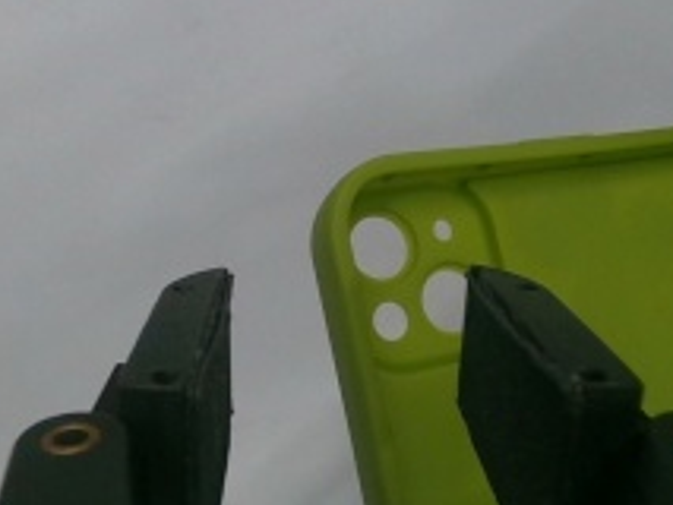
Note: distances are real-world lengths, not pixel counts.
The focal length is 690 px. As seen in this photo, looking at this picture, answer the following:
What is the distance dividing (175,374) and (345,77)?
22.5 centimetres

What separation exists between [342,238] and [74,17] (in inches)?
8.35

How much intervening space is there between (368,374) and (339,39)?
19.9 cm

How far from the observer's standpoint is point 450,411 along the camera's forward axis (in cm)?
13.2

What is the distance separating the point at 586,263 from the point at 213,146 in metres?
0.156

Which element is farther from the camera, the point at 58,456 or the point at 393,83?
the point at 393,83

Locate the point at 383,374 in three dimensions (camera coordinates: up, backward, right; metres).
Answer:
(-0.023, -0.127, 0.009)

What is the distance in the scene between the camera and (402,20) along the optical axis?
11.70 inches

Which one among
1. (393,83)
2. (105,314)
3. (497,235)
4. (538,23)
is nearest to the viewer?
(497,235)

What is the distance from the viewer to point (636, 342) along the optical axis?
152mm

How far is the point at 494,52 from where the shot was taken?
0.296 metres

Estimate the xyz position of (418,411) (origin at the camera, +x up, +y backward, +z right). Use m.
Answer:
(-0.030, -0.129, 0.015)

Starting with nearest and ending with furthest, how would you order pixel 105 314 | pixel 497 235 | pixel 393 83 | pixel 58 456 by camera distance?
pixel 58 456 < pixel 497 235 < pixel 105 314 < pixel 393 83

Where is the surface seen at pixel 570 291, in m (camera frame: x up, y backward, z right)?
(-0.008, -0.148, 0.049)

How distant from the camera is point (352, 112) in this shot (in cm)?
27.6

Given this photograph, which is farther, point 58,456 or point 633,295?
point 633,295

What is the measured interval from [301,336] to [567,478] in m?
0.168

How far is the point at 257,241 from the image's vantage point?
24.8 cm

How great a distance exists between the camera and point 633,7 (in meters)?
0.315

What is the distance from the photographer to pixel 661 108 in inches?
11.60

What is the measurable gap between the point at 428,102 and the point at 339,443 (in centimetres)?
14.1

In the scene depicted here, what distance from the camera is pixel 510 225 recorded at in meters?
0.145

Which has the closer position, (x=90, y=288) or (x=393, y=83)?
(x=90, y=288)
